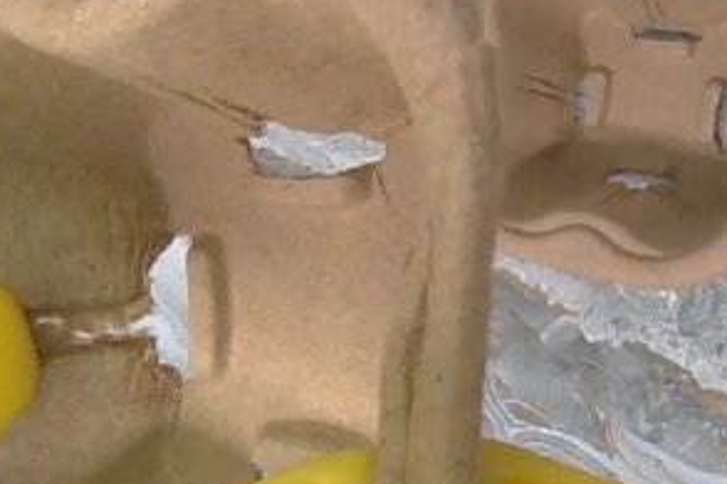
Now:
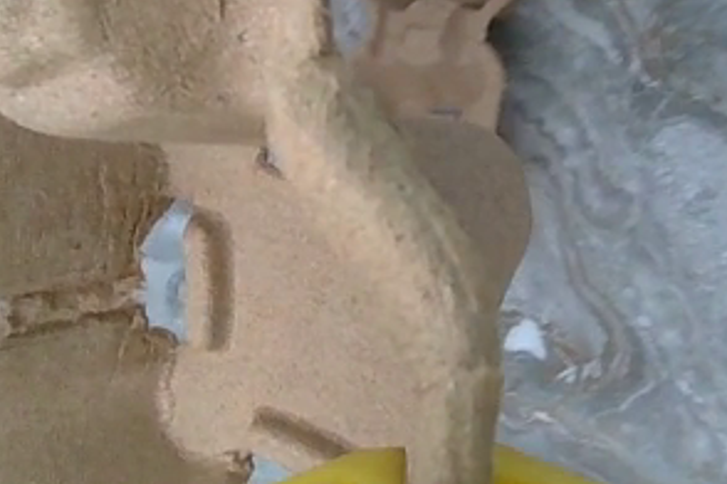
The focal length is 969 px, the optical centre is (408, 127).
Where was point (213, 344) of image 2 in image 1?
moved
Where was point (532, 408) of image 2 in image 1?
out of view
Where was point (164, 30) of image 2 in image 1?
moved
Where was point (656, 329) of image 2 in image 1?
out of view
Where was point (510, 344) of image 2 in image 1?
out of view
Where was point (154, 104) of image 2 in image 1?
moved
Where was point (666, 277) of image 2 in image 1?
out of view
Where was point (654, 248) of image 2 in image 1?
out of view
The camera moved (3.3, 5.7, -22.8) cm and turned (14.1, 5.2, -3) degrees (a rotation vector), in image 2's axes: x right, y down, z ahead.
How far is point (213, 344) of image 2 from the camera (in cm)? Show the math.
In image 1: it moved, so can't triangulate
Estimated depth: about 12.8 cm
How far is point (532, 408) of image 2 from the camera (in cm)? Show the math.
In image 1: out of view, so can't triangulate
Estimated depth: about 45.2 cm
